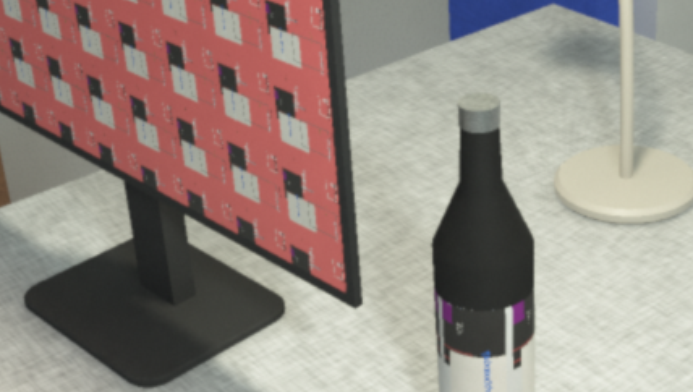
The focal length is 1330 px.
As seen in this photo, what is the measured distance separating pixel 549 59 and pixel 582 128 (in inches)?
8.12

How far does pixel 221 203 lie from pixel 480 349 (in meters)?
0.256

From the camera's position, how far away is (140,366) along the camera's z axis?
3.878 feet

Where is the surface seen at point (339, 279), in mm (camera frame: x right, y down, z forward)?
(-5, 63, 1013)

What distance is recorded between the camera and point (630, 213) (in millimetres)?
1337

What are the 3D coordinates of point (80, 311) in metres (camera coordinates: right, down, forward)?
(-0.249, 0.108, 1.265)

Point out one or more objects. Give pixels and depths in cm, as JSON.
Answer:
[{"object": "bottle", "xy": [484, 303], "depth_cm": 96.8}, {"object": "monitor", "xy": [149, 29], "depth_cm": 108.3}]

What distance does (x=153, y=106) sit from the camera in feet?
3.696

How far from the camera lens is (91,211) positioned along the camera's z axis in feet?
4.766

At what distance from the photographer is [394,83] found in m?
1.688

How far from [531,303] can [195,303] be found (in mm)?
389

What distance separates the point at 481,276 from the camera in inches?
37.65

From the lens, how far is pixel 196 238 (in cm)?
138.6

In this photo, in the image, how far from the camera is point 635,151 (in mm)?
1445
